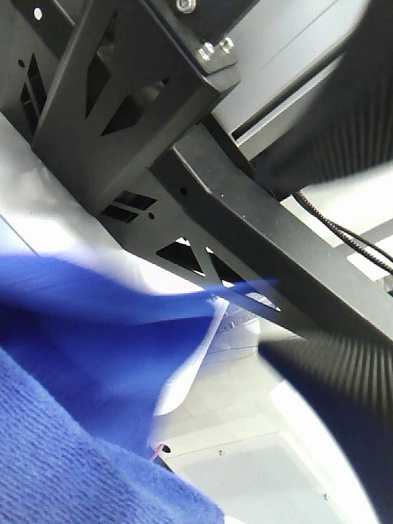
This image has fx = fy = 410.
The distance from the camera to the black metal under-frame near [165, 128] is 0.257 metres.
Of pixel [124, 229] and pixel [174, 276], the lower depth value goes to pixel [124, 229].
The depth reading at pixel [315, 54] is 0.313 metres.
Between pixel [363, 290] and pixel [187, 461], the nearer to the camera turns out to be pixel [363, 290].
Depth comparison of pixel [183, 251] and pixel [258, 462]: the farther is pixel [258, 462].
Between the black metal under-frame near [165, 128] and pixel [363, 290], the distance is 0.183 metres.
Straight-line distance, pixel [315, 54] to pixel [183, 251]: 0.187 metres.
